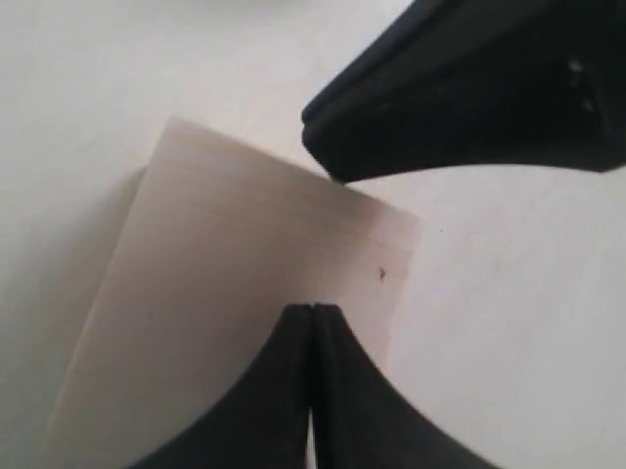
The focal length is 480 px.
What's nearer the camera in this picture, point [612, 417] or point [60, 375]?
point [60, 375]
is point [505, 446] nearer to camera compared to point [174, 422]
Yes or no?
no
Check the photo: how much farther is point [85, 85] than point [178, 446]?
12.2 cm
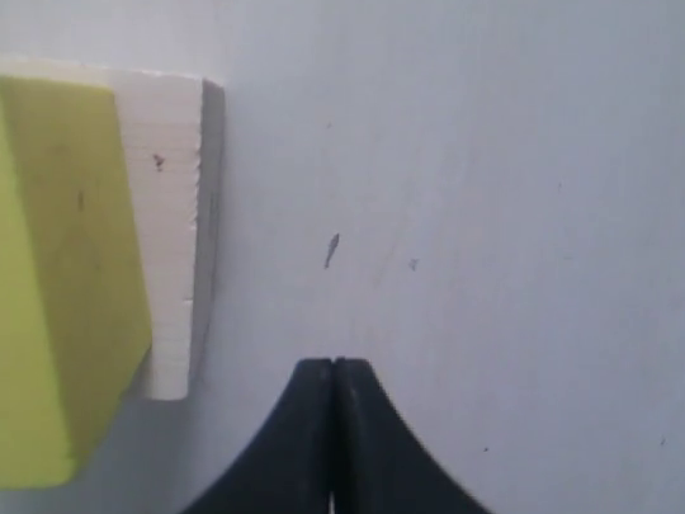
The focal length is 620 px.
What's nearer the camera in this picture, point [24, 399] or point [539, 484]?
point [24, 399]
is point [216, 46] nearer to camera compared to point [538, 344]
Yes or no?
yes
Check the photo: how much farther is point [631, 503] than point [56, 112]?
17.4 cm
